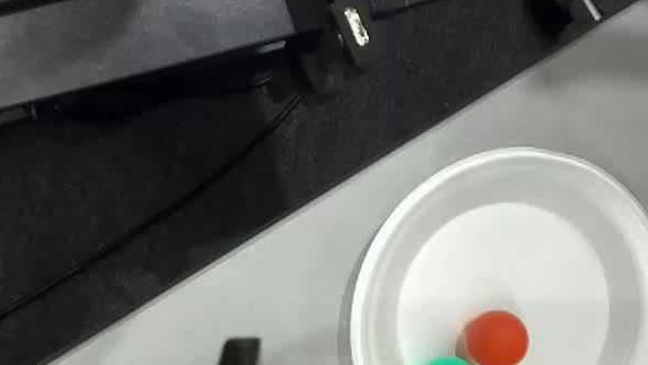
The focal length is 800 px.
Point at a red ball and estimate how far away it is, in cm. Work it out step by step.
Location: (493, 334)
Opposite edges: (460, 340), (528, 340)
Size in the image = 528 - 460 = 68 px
Actual size: about 4.2 cm
Depth = focal length * actual size / size in the image = 800 * 4.2 / 68 = 49.4 cm
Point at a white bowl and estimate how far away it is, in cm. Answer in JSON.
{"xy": [517, 234], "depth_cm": 53.3}
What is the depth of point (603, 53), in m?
0.54
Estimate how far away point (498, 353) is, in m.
0.50
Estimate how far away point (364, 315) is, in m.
0.51
